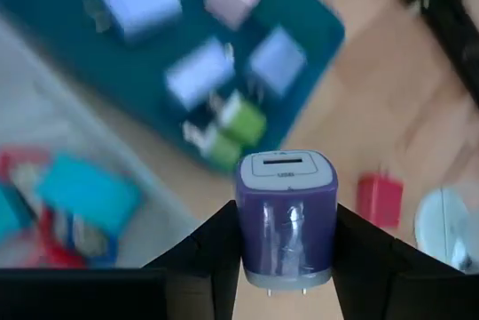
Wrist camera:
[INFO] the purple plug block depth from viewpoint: 8.0 cm
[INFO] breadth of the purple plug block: 2.8 cm
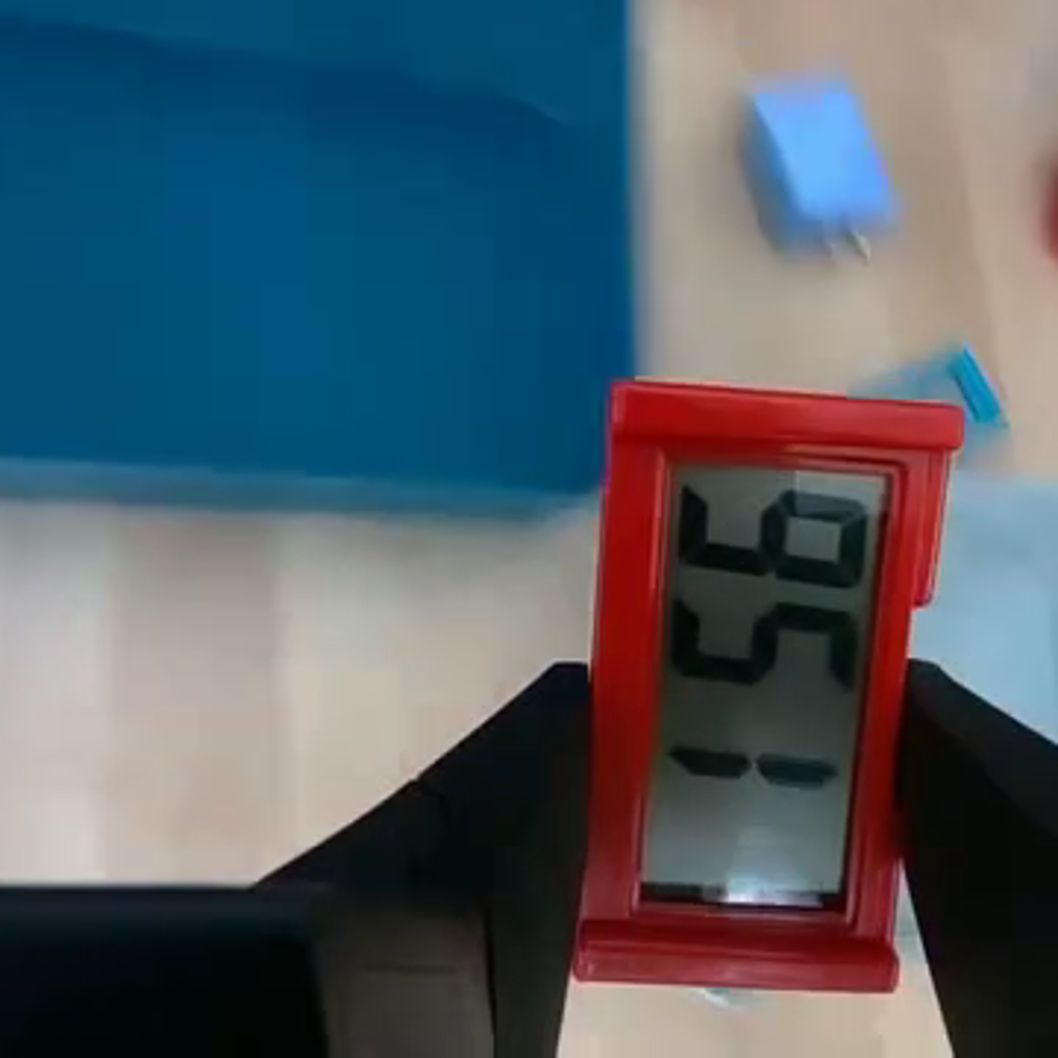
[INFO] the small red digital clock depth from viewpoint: 9.7 cm
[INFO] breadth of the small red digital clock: 3.2 cm
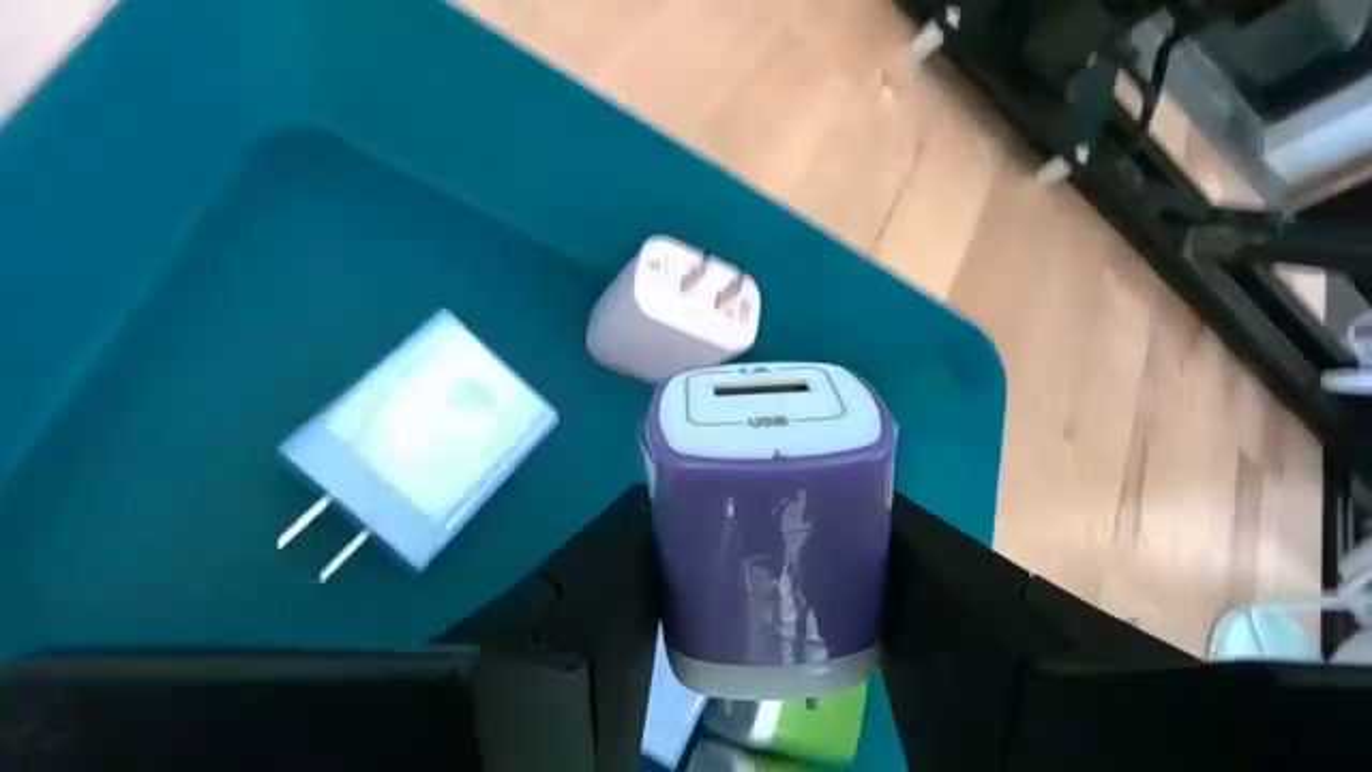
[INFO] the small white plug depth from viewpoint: 20.5 cm
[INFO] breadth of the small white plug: 4.5 cm
